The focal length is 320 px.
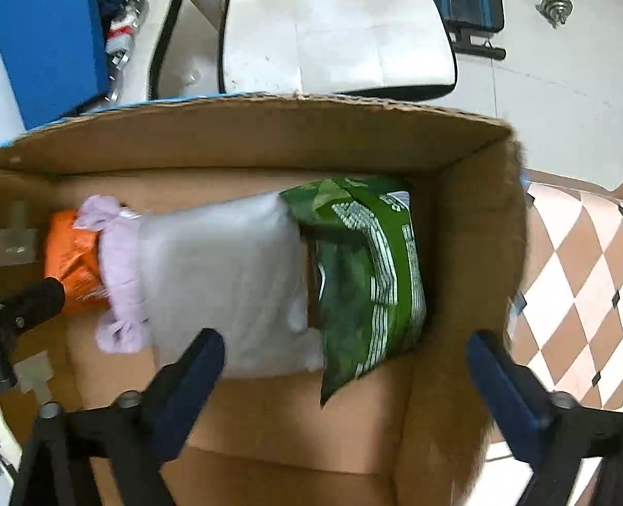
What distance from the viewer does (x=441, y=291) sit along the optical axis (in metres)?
0.15

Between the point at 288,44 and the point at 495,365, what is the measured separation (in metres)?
0.56

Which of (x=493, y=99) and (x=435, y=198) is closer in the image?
(x=435, y=198)

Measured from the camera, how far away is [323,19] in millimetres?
450

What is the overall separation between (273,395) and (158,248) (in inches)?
4.67

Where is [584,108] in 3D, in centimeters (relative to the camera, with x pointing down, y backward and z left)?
(-52.2, -74.5, -96.6)

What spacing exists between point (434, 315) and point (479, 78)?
94.6 cm

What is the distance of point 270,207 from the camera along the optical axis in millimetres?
149

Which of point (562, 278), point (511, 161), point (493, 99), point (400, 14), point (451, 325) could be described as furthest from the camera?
point (493, 99)

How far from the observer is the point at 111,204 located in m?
0.17

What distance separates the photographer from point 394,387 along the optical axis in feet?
0.62

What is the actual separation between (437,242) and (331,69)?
1.391 feet

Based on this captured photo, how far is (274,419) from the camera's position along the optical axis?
0.656 feet

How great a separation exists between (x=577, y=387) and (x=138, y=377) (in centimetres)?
35.3

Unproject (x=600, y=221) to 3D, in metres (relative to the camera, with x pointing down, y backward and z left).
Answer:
(-0.022, -0.166, -0.214)

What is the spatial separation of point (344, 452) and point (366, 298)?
143 mm

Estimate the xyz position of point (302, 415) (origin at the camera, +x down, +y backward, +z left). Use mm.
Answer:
(110, -198, 8)

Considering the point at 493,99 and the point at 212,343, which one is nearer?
the point at 212,343

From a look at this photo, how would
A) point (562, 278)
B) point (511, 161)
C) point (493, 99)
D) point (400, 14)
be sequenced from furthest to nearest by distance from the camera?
point (493, 99) → point (400, 14) → point (562, 278) → point (511, 161)

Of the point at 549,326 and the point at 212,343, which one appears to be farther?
the point at 549,326

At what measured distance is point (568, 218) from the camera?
170 mm

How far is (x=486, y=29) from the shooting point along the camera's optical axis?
684 millimetres

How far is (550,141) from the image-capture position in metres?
0.78
